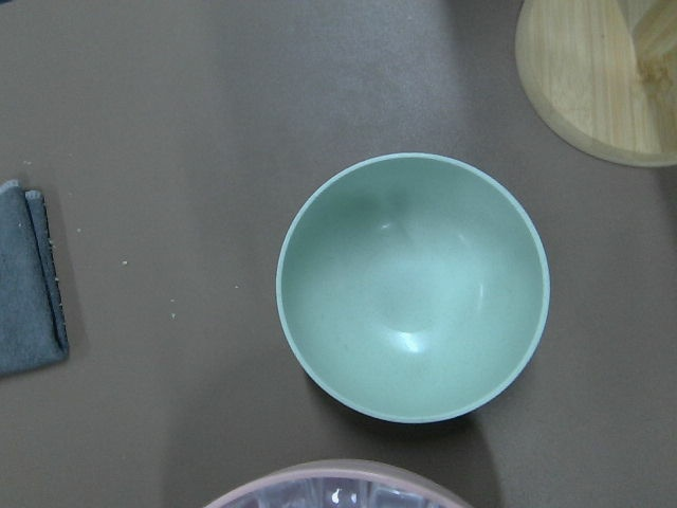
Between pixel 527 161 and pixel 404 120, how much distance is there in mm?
80

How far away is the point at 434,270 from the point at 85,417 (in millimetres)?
247

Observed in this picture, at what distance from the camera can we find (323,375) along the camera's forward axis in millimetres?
250

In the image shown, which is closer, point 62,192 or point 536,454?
point 536,454

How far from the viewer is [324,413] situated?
300 millimetres

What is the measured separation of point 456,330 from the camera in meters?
0.285

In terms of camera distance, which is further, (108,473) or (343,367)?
(108,473)

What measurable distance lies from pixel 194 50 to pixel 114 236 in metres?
0.139

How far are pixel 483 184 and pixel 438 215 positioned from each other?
0.135ft

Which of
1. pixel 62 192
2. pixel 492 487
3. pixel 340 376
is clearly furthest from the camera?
pixel 62 192

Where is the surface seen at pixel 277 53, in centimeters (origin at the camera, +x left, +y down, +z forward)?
(4.2, -13.4, 32.9)

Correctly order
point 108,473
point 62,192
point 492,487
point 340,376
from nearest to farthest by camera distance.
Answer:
point 340,376
point 492,487
point 108,473
point 62,192

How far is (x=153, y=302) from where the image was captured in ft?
1.061

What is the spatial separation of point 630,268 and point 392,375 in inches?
5.95

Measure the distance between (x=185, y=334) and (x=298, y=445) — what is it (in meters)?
0.100

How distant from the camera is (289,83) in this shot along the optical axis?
32.6 cm

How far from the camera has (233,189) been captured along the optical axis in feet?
1.061

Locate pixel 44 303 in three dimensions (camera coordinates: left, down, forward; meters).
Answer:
(0.196, 0.034, 0.325)

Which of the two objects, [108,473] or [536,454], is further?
[108,473]

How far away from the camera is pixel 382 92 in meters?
0.316

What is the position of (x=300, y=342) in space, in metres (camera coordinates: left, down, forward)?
(0.020, 0.047, 0.254)

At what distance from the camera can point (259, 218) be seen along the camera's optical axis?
0.319 metres

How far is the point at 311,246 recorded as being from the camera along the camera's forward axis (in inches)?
10.71
